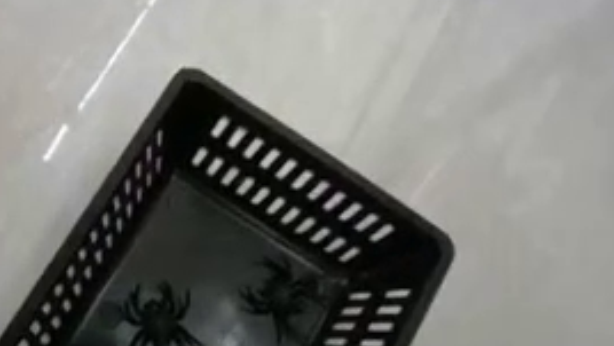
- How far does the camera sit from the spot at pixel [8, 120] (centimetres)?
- 27.4 cm.
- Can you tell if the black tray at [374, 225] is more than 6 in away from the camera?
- Yes.
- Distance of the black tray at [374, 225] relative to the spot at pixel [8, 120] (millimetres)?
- 143 mm.
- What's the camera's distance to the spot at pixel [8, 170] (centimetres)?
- 26.9 cm.
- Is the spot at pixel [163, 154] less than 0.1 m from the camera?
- No.
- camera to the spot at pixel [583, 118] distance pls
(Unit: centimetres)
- 36.4 cm.
